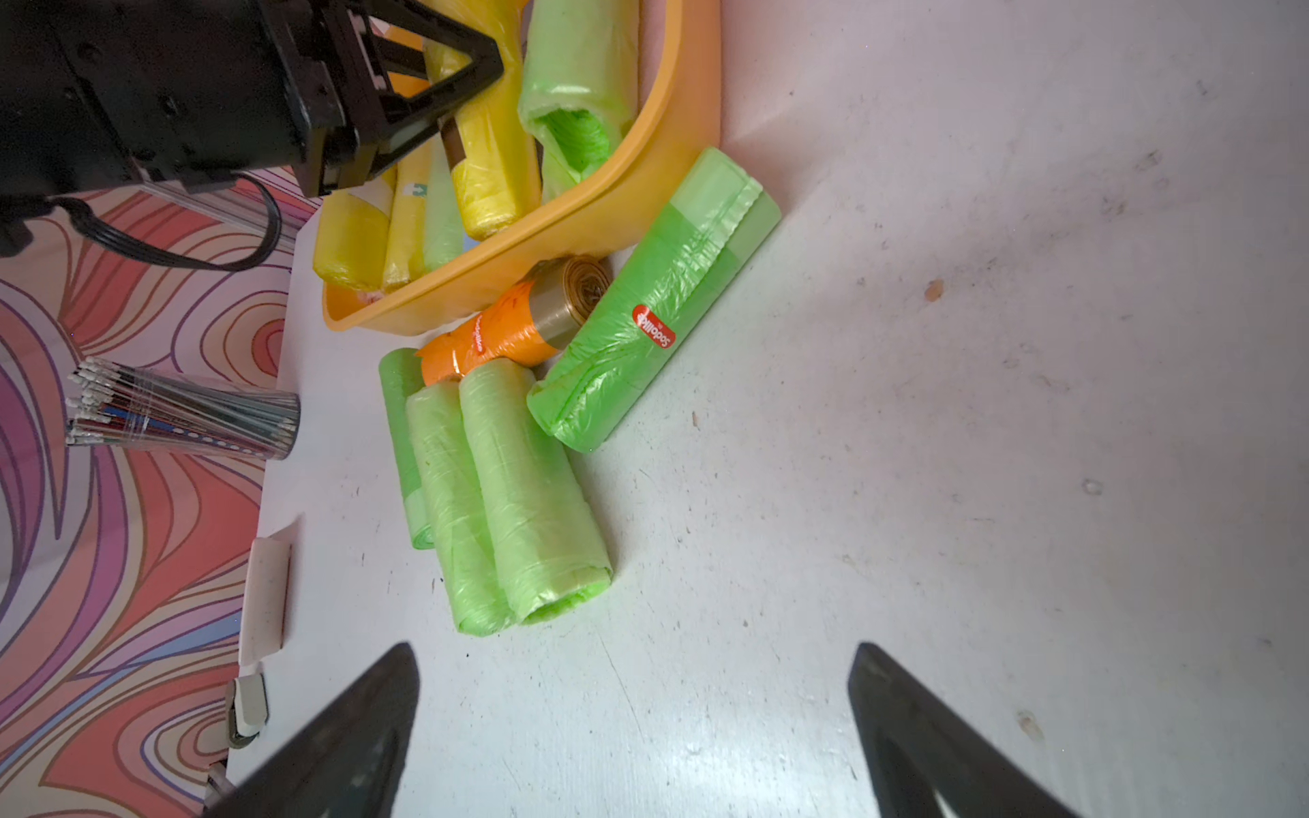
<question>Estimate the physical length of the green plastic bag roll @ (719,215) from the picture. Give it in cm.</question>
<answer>Best guess, 14.1 cm.</answer>
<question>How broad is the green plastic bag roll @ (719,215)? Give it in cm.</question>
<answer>I'd estimate 4.3 cm.</answer>
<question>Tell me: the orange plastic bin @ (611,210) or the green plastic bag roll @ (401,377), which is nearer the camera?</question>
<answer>Looks like the orange plastic bin.</answer>
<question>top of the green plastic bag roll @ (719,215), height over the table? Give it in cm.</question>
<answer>Its top is 4.7 cm up.</answer>
